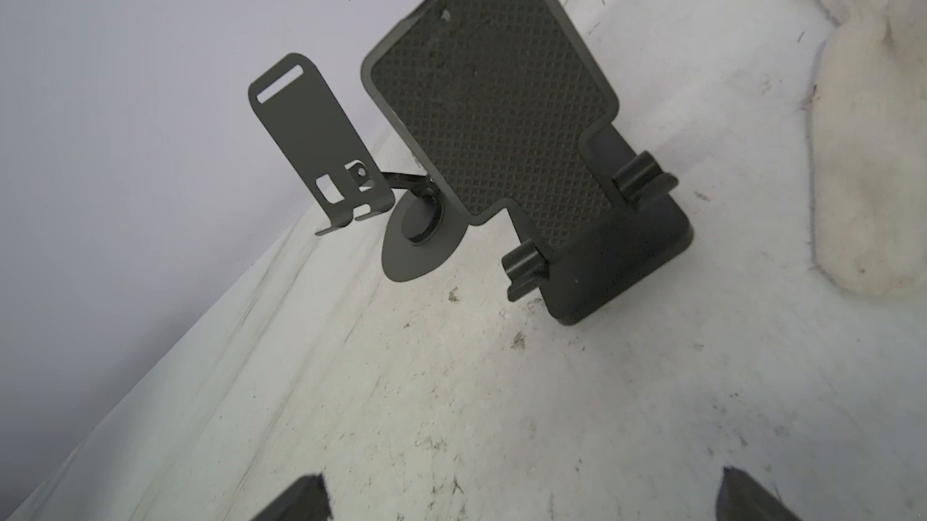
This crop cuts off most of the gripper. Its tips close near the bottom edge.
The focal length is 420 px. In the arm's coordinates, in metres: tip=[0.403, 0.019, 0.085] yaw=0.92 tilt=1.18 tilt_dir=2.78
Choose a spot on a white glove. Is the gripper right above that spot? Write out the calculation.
White glove: pixel (891, 155)
Spot straight below the gripper: (628, 517)
Gap right in the image ≈ 0.112 m
Gap up in the image ≈ 0.091 m
Image right, in the arm's axes = (cos(yaw), sin(yaw)) = (cos(0.92), sin(0.92)) = (0.606, 0.796)
Image up, in the arm's axes = (-sin(yaw), cos(yaw)) = (-0.796, 0.606)
Move = gap right * image right + gap up * image up = 0.112 * (0.606, 0.796) + 0.091 * (-0.796, 0.606) = (-0.005, 0.144) m
Goal = tip + move = (0.403, 0.019) + (-0.005, 0.144) = (0.398, 0.163) m
Length of the move = sqrt((-0.005)^2 + 0.144^2) = 0.144 m
Lined up (within 0.02 m)? 0.144 >= 0.02, so no
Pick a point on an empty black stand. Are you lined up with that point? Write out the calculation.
Empty black stand: pixel (493, 109)
Spot straight below the gripper: (628, 517)
Gap right in the image ≈ 0.004 m
Gap up in the image ≈ 0.110 m
Image right, in the arm's axes = (cos(yaw), sin(yaw)) = (cos(0.92), sin(0.92)) = (0.606, 0.796)
Image up, in the arm's axes = (-sin(yaw), cos(yaw)) = (-0.796, 0.606)
Move = gap right * image right + gap up * image up = 0.004 * (0.606, 0.796) + 0.110 * (-0.796, 0.606) = (-0.085, 0.070) m
Goal = tip + move = (0.403, 0.019) + (-0.085, 0.070) = (0.318, 0.089) m
Length of the move = sqrt((-0.085)^2 + 0.070^2) = 0.110 m
Lined up (within 0.02 m)? 0.110 >= 0.02, so no
